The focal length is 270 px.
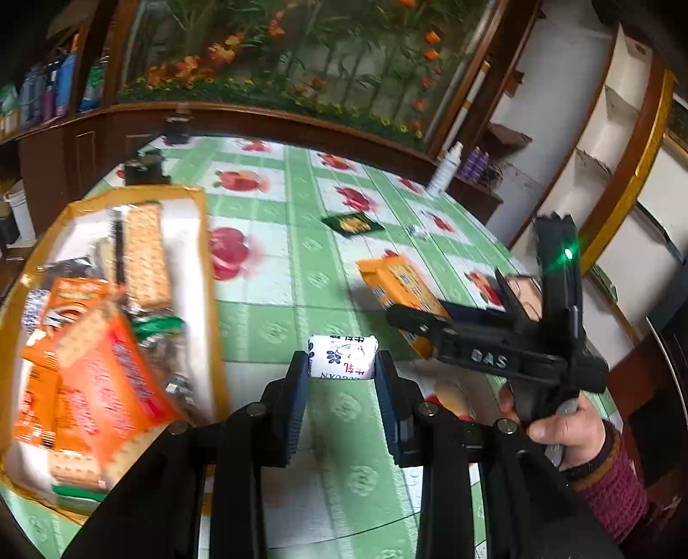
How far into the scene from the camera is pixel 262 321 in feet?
0.708

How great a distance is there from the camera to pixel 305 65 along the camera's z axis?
0.917 m

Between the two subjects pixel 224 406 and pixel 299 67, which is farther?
pixel 299 67

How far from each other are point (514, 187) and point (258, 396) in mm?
1913

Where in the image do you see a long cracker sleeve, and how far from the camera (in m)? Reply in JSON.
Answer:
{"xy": [144, 253], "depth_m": 0.151}

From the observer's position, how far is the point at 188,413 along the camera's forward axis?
12.1 centimetres

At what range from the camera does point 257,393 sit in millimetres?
171

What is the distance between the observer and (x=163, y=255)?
0.530 ft

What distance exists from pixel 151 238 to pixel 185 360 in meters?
0.094

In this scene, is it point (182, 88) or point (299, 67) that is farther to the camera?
point (299, 67)

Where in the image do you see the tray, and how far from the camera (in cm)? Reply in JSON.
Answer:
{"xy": [202, 241], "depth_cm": 19.9}

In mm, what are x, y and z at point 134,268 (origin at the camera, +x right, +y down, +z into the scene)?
(-146, -15, 143)

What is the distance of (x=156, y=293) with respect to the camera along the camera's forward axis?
149 millimetres

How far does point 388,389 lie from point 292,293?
17.4cm

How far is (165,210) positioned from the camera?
0.244 meters

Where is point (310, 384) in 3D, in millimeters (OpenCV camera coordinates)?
(-24, 72, 190)

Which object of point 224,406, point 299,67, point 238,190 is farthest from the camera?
point 299,67

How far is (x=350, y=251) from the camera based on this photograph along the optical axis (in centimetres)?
33.3

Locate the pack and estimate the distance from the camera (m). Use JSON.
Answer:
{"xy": [404, 292], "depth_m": 0.216}

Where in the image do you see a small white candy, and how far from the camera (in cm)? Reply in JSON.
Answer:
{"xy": [342, 357], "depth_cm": 12.7}

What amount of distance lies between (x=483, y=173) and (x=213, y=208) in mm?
1659
